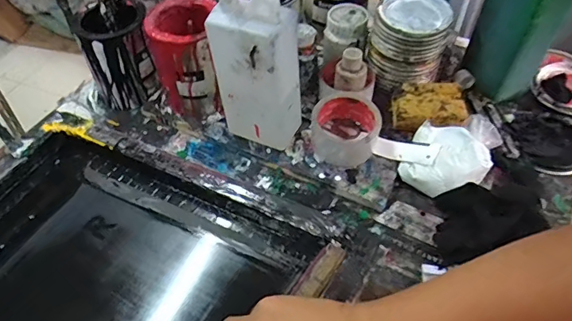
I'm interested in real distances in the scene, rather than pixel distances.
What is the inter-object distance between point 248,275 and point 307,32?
34.6cm

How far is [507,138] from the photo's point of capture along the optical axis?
63.7 centimetres

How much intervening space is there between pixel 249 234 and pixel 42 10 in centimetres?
224.5

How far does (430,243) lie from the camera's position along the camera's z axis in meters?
0.56

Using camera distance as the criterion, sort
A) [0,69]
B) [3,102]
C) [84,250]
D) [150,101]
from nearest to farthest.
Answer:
[84,250] → [150,101] → [3,102] → [0,69]

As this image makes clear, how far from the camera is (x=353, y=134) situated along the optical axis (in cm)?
66.1

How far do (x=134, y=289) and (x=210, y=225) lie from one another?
111mm

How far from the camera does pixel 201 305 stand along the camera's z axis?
0.47 m

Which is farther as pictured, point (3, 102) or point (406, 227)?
point (3, 102)

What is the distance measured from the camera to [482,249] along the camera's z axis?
532mm

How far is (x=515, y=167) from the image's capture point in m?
0.62

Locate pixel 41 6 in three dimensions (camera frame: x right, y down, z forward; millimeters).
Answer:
(-1254, -789, 2187)

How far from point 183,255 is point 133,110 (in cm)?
30.2

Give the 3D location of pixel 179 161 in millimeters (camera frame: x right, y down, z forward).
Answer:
(-138, 2, 572)

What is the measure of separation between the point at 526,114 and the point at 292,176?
1.180 feet

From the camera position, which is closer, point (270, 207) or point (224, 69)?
point (270, 207)

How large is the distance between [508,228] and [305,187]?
9.69 inches

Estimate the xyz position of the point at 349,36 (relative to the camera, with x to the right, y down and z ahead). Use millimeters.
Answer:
(93, -184, 663)

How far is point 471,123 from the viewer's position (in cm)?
60.4

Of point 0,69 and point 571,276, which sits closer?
point 571,276

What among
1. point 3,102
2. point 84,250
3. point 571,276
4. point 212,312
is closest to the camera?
point 571,276

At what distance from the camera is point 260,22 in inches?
19.50

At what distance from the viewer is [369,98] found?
24.96 inches
